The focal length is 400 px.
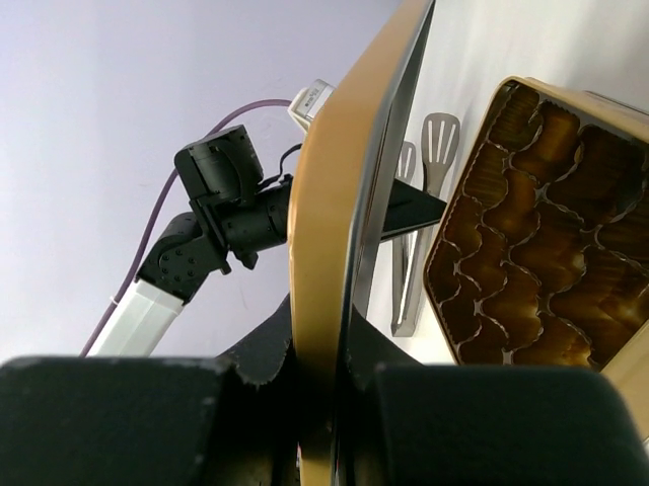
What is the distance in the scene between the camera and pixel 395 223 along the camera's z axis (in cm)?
35.1

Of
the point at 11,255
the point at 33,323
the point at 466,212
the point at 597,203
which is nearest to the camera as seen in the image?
the point at 597,203

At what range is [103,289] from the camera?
74.8cm

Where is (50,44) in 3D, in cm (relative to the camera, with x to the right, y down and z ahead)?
(-41.5, -29.9, 59.1)

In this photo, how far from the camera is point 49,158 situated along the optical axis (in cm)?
64.8

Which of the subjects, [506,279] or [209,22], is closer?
[506,279]

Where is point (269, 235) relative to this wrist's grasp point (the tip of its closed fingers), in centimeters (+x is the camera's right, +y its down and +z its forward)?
(-5.1, -2.5, 22.7)

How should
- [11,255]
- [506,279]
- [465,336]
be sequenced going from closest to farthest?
1. [506,279]
2. [465,336]
3. [11,255]

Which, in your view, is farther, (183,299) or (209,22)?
(209,22)

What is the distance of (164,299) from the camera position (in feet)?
1.257

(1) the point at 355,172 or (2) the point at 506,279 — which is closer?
(1) the point at 355,172

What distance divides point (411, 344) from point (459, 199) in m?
0.248

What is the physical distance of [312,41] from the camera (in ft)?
2.082

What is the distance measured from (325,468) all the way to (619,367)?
128 mm

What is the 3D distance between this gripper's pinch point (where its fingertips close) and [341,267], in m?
0.079

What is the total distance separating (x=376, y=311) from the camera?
2.123 feet

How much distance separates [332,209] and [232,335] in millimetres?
811

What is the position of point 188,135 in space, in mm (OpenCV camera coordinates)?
(-231, -180, 662)

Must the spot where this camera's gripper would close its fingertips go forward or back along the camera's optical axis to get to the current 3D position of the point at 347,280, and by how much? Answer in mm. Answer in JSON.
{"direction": "back", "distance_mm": 76}

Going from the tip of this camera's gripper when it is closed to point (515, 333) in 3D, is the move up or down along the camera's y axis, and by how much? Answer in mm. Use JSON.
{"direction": "down", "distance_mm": 37}

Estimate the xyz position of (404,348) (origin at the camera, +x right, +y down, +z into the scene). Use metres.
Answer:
(0.102, 0.139, 0.517)

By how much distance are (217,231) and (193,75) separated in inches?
15.16

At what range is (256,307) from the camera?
2.664ft

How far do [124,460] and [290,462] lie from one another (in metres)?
0.060

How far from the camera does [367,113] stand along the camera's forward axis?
0.076 m

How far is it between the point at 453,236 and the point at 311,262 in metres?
0.270

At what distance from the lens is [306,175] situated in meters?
0.072
